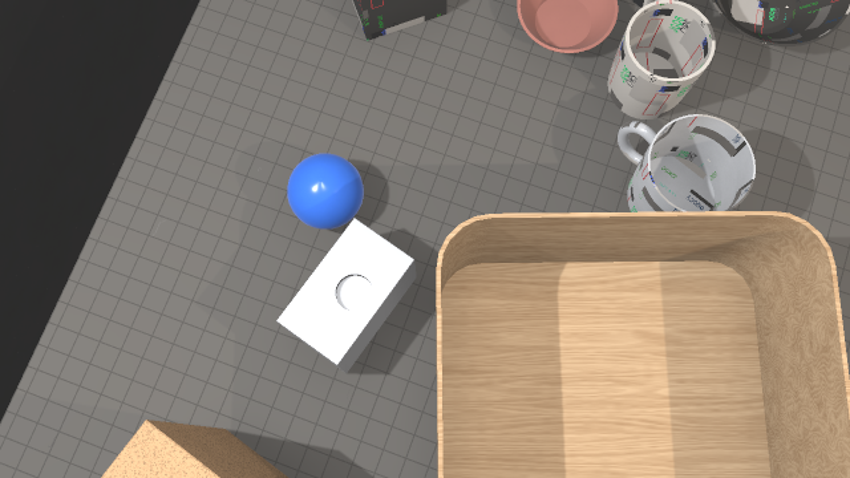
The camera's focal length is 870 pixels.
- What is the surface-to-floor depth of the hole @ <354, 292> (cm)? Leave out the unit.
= 0.7
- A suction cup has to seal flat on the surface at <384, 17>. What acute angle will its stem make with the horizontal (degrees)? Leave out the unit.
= 0
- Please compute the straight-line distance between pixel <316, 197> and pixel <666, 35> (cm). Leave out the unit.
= 34.9
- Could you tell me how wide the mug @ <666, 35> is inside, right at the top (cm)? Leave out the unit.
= 6.9
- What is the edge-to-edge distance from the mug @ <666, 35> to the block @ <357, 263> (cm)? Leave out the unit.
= 24.5
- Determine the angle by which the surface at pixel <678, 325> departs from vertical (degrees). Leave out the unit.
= 90
